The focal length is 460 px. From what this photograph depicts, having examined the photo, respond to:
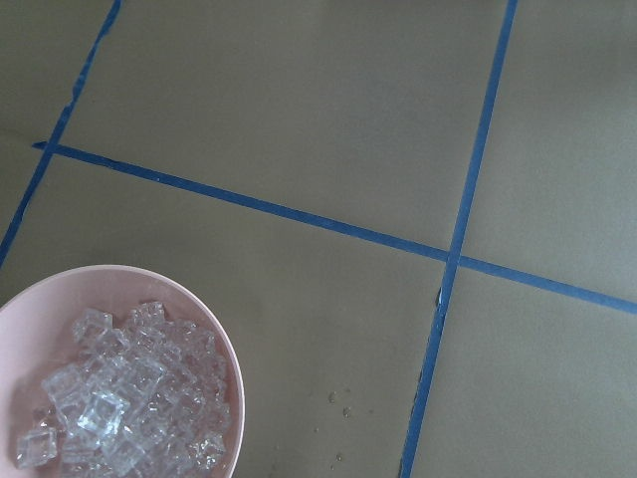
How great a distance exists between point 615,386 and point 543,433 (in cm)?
7.6

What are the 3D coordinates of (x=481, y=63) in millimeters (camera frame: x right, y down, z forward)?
(165, -178, 469)

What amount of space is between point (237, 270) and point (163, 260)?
0.069m

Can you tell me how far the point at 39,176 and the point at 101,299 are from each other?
0.166 m

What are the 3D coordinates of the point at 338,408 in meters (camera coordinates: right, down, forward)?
(0.016, 0.147, 0.395)

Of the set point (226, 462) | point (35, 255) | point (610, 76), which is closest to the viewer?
point (226, 462)

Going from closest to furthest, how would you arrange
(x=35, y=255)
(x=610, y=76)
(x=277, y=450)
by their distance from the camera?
(x=277, y=450)
(x=35, y=255)
(x=610, y=76)

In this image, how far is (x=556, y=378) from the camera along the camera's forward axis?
0.399 metres

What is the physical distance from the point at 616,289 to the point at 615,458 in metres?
0.144

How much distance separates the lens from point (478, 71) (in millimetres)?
467

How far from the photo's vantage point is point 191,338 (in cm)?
37.1

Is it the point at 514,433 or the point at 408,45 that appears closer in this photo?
the point at 514,433

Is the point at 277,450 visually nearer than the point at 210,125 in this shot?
Yes

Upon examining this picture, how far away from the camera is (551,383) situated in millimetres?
398

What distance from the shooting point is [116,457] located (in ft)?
1.114

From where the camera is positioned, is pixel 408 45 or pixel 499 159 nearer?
pixel 499 159

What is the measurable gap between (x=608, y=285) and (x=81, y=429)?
45.8 cm

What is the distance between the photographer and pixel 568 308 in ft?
1.355

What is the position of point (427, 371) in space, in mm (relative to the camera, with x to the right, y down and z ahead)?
(94, 117, 401)

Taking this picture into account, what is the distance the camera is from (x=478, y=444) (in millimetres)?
388

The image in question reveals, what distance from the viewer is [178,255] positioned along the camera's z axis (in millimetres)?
426

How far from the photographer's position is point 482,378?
40.0 centimetres

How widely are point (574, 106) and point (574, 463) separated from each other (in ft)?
1.088
